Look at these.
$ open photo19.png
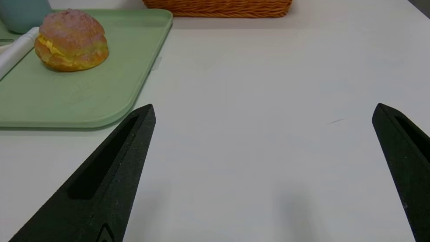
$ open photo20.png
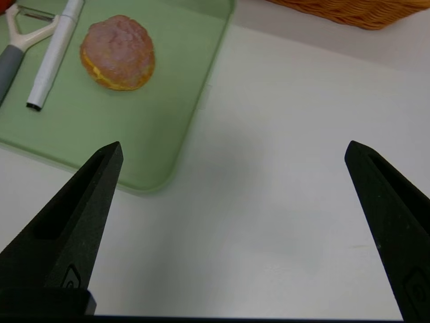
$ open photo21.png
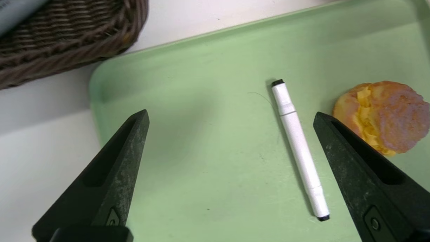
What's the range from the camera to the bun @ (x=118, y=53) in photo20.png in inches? 11.0
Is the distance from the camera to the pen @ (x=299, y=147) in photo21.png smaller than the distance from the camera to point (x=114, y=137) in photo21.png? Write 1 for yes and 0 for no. 0
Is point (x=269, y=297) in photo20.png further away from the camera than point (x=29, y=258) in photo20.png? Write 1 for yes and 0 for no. 1
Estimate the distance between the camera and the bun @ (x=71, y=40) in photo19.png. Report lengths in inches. 12.7
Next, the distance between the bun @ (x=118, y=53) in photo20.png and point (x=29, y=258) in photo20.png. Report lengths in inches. 10.0
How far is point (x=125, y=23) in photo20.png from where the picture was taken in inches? 11.3
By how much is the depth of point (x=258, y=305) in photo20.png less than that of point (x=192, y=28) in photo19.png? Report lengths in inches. 5.8
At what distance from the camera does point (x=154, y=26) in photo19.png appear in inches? 17.0
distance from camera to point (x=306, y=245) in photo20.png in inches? 11.5
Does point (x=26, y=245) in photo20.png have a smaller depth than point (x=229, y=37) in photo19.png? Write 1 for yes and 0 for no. 1
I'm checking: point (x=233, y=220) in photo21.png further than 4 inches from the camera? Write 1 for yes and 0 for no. 1
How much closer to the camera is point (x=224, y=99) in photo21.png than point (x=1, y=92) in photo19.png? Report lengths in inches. 2.8
